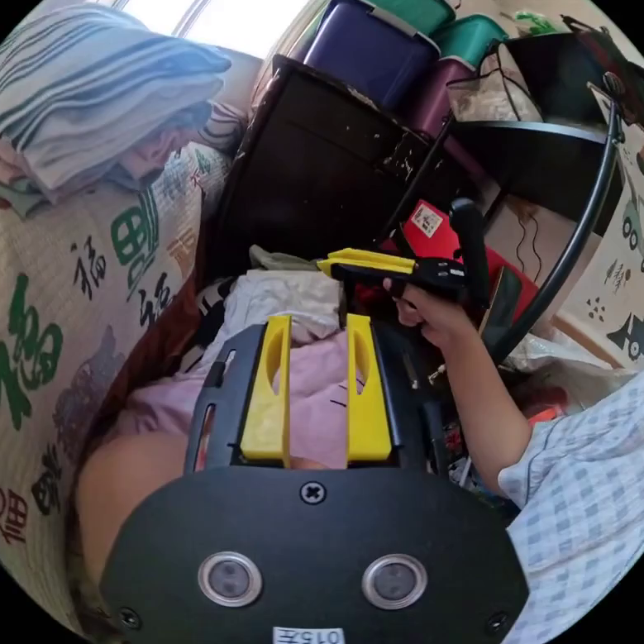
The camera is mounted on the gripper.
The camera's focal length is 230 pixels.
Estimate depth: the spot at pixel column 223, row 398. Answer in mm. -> Its depth is about 77 millimetres.
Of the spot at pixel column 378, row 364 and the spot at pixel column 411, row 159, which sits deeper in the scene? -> The spot at pixel column 411, row 159, I'd say.
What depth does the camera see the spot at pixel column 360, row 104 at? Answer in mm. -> Somewhere near 523 millimetres.
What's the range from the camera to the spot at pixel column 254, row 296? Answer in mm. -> Approximately 539 millimetres.
